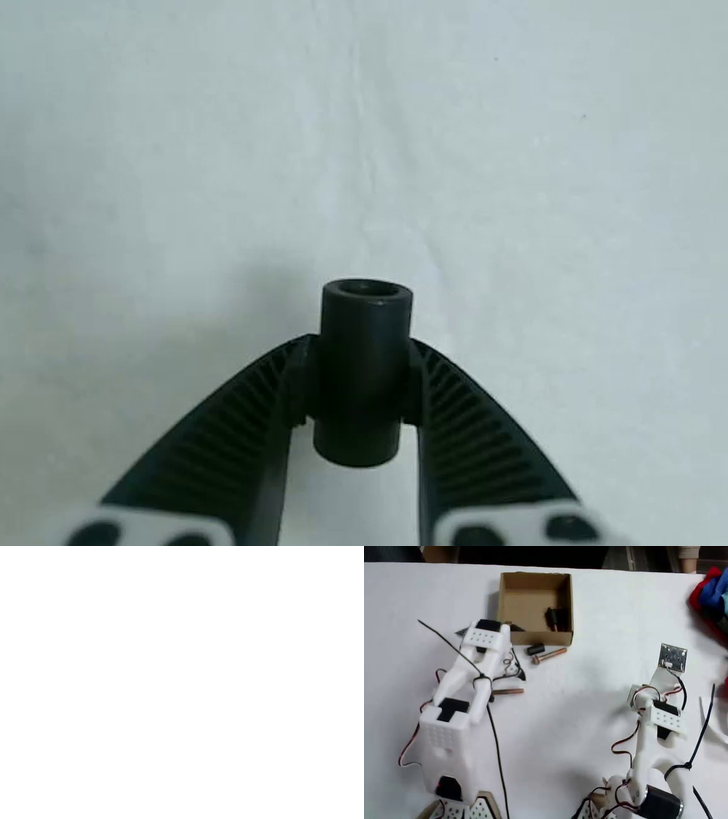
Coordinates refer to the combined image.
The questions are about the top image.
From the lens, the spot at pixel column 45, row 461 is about 5.9 inches away.
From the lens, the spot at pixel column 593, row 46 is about 6.4 inches away.
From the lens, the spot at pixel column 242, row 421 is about 4.0 inches away.
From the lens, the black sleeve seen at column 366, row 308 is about 4.6 inches away.
